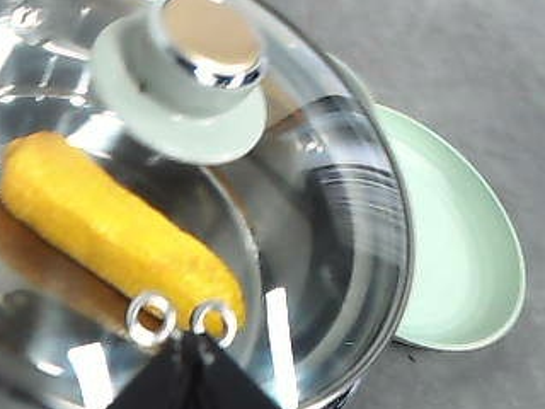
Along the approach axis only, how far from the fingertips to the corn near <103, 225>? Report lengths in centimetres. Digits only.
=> 20.0
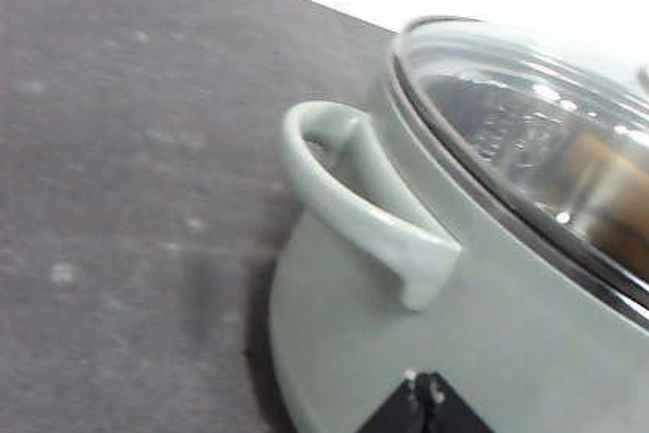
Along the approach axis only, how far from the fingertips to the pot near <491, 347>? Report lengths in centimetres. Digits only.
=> 5.7
